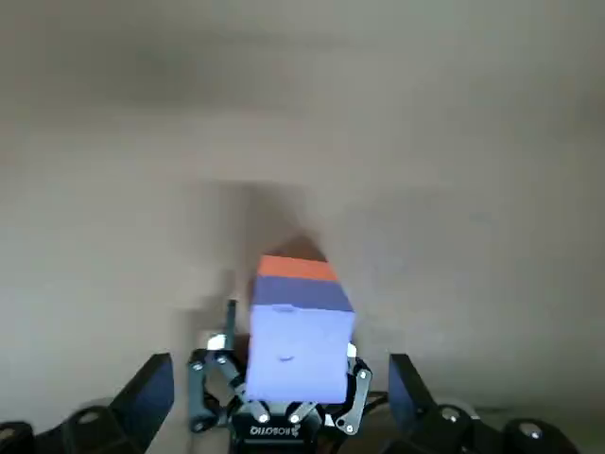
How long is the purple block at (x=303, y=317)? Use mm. About 74 millimeters.
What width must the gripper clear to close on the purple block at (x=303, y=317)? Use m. 0.053 meters
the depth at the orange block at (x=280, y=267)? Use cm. The depth is 28.1 centimeters.
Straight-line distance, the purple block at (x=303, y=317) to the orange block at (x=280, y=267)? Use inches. Roughly 3.4 inches in a straight line.
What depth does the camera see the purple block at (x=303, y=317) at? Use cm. About 19.8 centimeters from the camera.
